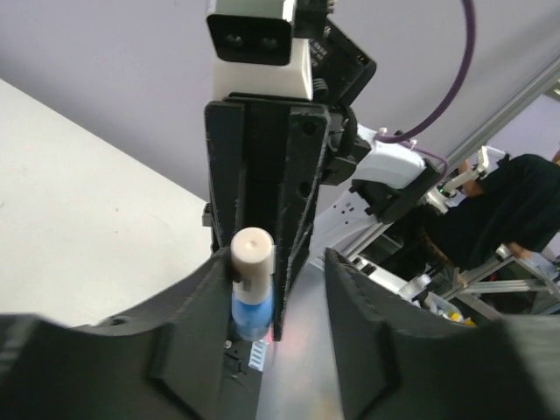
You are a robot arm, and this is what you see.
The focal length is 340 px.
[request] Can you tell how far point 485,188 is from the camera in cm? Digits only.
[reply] 158.4
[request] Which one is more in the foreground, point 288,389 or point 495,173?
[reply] point 288,389
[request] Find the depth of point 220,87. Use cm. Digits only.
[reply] 20.0
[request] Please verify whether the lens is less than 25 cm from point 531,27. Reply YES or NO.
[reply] NO
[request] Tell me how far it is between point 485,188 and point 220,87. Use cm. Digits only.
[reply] 169.8
